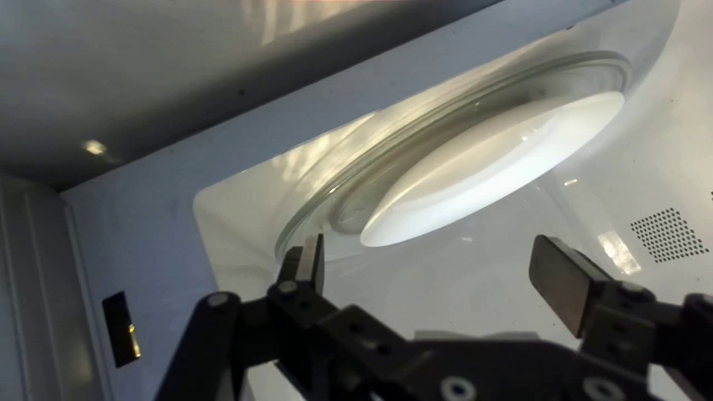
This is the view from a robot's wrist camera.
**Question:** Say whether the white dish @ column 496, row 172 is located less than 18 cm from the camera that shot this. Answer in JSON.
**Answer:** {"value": false}

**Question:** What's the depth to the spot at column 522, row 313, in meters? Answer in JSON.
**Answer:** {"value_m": 0.393}

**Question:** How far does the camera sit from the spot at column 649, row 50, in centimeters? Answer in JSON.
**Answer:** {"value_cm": 22.8}

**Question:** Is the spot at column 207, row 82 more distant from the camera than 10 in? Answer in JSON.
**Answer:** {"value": false}

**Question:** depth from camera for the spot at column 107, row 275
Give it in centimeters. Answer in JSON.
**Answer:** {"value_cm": 15.6}

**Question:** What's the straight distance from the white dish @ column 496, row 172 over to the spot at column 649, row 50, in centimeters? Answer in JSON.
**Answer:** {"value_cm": 12.5}

